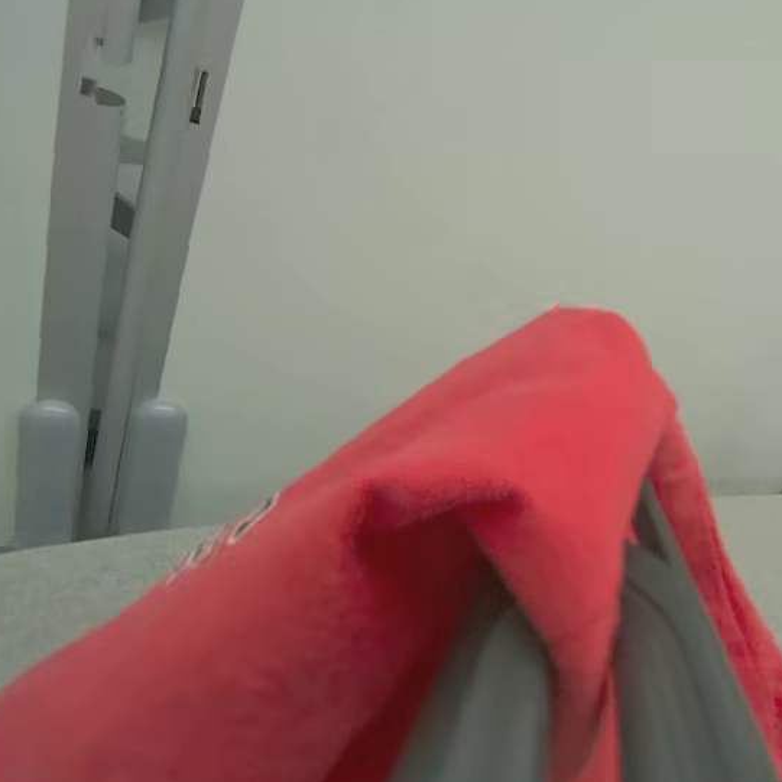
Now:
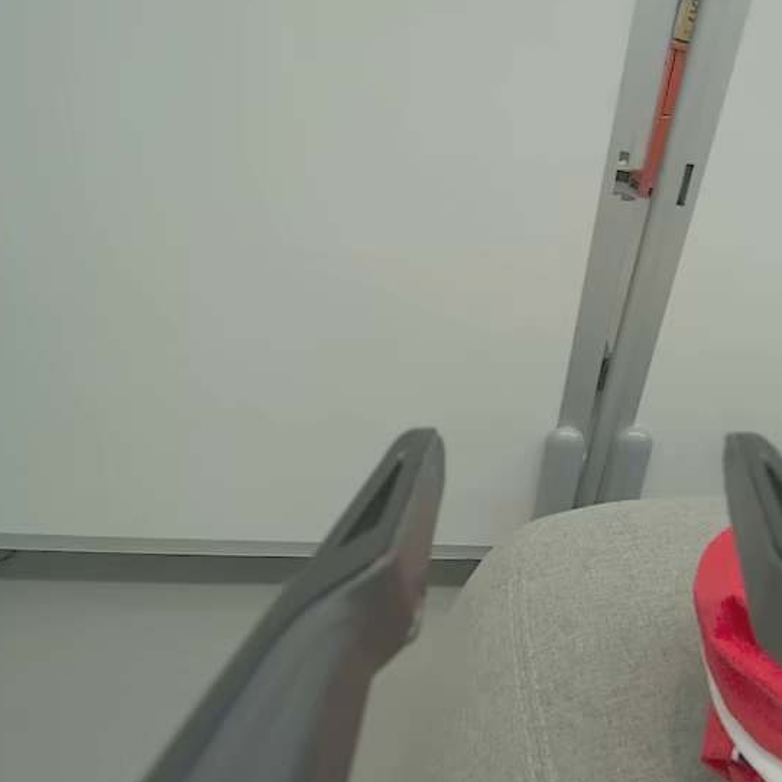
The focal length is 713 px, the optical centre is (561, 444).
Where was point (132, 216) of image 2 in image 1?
out of view
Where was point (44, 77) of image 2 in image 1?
out of view
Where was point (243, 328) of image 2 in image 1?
out of view
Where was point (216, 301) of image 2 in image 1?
out of view
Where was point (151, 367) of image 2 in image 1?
out of view
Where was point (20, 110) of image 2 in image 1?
out of view
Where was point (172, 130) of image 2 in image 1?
out of view
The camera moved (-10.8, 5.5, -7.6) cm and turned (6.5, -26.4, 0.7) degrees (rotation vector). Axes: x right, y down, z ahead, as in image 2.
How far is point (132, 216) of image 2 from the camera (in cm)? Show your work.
Match in image 1: out of view, so can't triangulate
Depth by eye ≈ 54.5 cm
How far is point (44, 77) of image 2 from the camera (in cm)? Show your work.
Match in image 1: out of view, so can't triangulate
Depth by eye ≈ 48.7 cm
